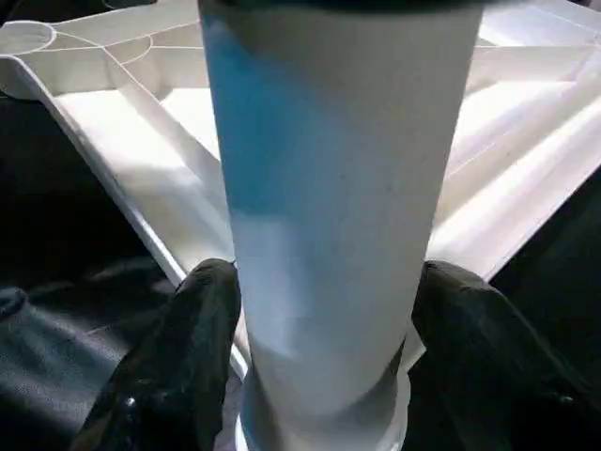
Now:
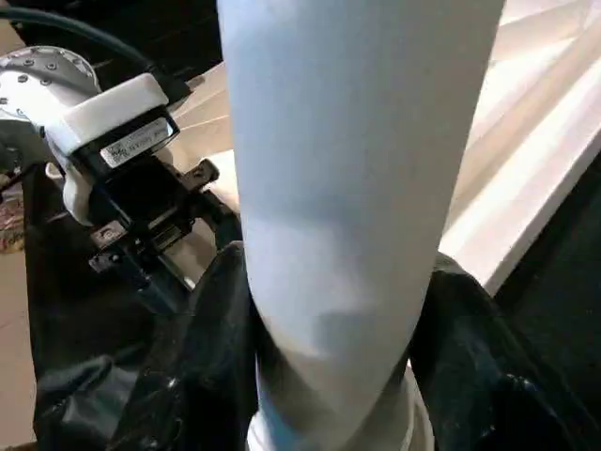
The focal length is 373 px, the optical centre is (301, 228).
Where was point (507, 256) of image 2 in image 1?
[506, 263]
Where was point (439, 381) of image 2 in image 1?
on the gripper
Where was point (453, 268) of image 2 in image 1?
on the gripper
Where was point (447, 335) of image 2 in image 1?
on the gripper
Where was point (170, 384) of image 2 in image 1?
on the gripper
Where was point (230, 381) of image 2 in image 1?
on the gripper
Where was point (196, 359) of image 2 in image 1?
on the gripper
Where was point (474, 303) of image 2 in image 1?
on the gripper
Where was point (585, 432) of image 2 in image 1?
on the gripper
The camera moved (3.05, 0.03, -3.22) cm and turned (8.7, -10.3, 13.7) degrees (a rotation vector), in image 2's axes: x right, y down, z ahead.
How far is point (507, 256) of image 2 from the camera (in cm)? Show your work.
In image 1: (506, 263)
Lens distortion: small
With the camera's turn undone = (506, 263) rotated by (-8.7, 10.3, -13.7) degrees = (619, 263)
Shift in x = 619 - 507 = 112 px
Pixels from centre = 619 - 301 = 318 px
Depth = (focal length · move right - pixels from centre · move ahead) / shift = (373 · 3.05 - 318 · (-3.22)) / 112 = (1137.65 - (-1023.96)) / 112 = 2161.61 / 112 = 19.3 cm
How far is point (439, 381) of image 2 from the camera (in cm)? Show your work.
In image 1: it moves with the camera, so can't triangulate
Depth ≈ 7.1 cm
